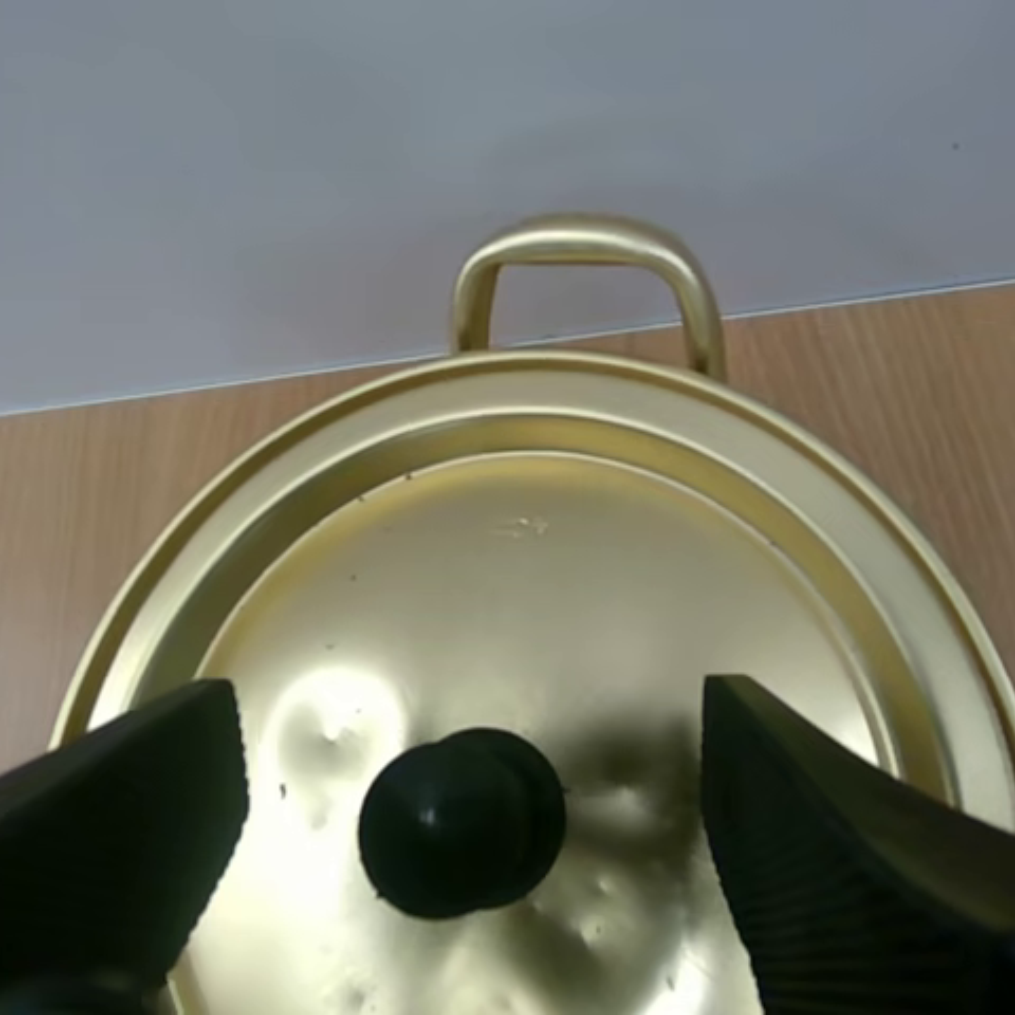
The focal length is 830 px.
Operator: How wide is the black knob @ <464, 821>, for grasping purposes? [m]
Robot: 0.033 m.
Operator: From the black knob @ <464, 821>, how far is the gold lid @ <567, 559>? [m]
Robot: 0.053 m.
